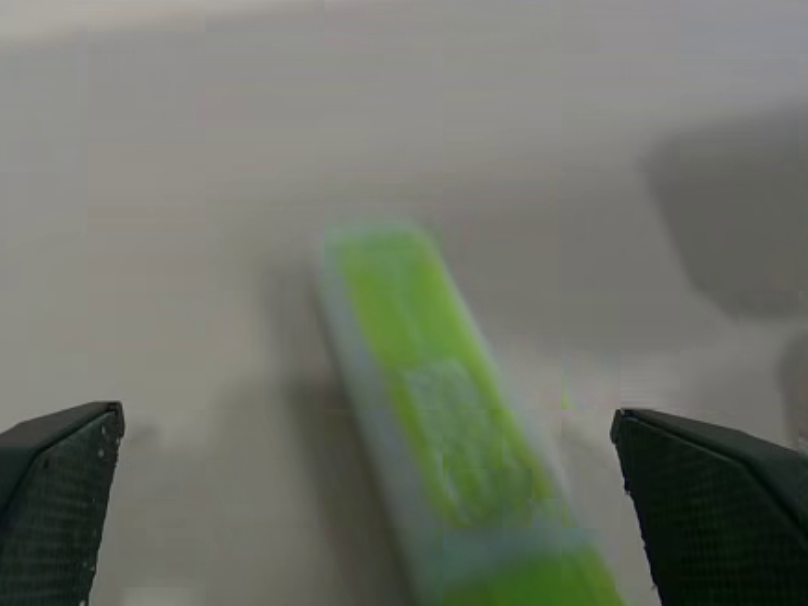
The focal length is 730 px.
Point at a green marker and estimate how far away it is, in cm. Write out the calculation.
Position in the image: (473, 547)
Opposite edges: (414, 585), (569, 509)
Size in the image = sqrt((569 - 414)**2 + (585 - 509)**2) = 173 px
True size ~ 2.5 cm
Depth = focal length * true size / size in the image = 730 * 2.5 / 173 = 10.5 cm
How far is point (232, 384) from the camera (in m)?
0.14
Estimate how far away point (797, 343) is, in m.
0.14
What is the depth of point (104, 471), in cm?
9.5
